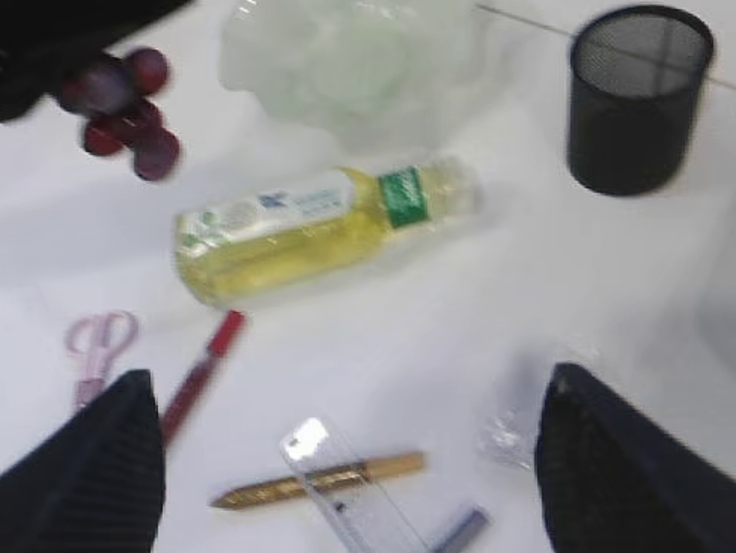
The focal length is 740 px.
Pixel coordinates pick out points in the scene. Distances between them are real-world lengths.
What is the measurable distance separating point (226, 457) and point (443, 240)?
20.9 cm

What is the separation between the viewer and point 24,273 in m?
0.605

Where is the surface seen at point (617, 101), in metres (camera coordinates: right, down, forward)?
(0.148, -0.103, 0.437)

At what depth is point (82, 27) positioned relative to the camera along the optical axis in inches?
10.64

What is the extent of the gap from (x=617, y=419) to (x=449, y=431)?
36.8 cm

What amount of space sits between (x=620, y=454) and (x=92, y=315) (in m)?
0.533

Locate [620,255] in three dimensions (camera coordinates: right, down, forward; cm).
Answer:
(16.7, -1.4, 49.3)

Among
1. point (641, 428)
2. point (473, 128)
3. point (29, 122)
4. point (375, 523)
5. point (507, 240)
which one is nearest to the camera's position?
point (641, 428)

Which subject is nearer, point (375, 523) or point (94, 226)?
point (375, 523)

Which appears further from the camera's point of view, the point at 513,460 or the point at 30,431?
the point at 30,431

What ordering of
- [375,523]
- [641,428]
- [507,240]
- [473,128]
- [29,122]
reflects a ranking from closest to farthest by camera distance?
[641,428], [375,523], [507,240], [473,128], [29,122]

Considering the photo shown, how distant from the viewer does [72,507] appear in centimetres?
8.6

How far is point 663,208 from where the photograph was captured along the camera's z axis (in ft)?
1.652

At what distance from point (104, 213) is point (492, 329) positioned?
13.50 inches

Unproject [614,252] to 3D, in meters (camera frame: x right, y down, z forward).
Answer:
(0.164, -0.016, 0.496)

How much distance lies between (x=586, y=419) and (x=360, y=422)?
0.382 m

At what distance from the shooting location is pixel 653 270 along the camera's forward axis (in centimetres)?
48.3

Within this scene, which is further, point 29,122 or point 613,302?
point 29,122

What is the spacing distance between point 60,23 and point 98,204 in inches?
14.96

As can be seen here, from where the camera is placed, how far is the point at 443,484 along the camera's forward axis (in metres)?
0.445

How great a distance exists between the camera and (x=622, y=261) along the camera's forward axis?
491 mm

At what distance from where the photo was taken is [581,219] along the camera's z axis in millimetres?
514

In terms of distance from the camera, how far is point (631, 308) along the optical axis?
0.474 m
